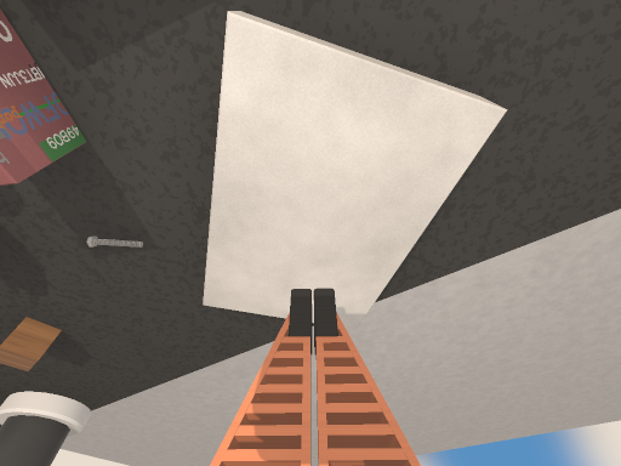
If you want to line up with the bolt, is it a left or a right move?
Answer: left
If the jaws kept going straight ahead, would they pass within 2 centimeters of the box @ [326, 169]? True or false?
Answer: false
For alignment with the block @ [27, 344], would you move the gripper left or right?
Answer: left
